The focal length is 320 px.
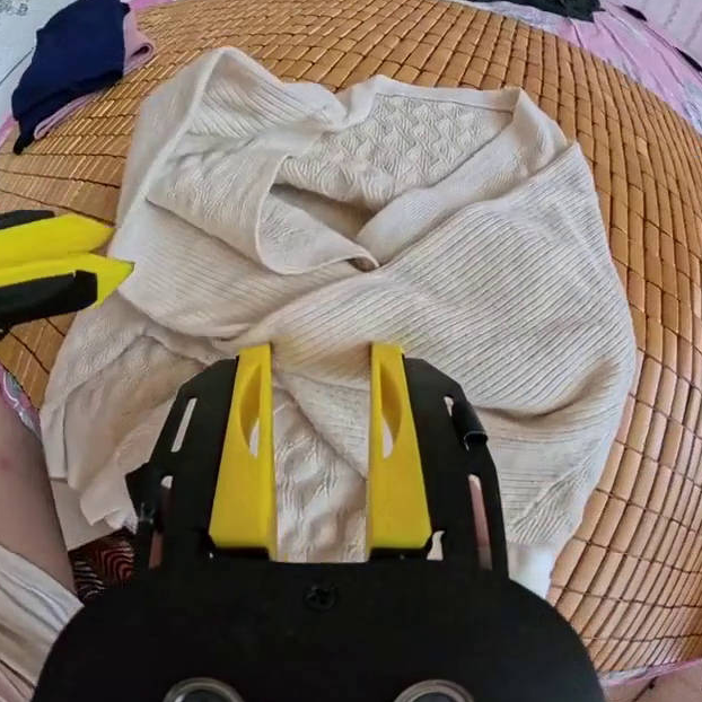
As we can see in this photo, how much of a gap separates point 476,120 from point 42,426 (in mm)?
419

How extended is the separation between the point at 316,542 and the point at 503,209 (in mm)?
220

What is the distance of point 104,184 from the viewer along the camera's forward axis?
0.217 m

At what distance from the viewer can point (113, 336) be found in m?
0.170

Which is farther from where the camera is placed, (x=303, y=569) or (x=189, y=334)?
(x=189, y=334)

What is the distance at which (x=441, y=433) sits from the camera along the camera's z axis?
0.083 metres

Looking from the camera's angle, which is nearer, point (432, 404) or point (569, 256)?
point (432, 404)

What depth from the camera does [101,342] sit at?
0.555 feet

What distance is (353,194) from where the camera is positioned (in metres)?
0.190

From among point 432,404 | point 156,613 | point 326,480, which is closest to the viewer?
point 156,613

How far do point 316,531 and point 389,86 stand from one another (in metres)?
0.339

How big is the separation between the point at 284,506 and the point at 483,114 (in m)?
0.325

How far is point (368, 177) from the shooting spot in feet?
0.626

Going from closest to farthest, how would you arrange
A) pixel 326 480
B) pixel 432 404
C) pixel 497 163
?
pixel 432 404
pixel 326 480
pixel 497 163

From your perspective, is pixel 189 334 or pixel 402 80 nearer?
pixel 189 334

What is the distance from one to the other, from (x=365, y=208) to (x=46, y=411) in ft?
0.881

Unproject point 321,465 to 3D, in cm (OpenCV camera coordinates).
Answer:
(-1.5, 5.9, 15.6)

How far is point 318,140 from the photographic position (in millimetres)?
202

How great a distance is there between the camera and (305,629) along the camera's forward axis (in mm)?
39

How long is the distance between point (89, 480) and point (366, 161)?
293 millimetres

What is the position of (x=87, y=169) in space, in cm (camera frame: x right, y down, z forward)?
(-27.0, -19.0, 22.3)

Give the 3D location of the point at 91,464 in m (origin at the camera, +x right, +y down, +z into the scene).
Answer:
(-0.172, 0.078, 0.160)

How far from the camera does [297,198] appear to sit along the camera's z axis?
200 mm
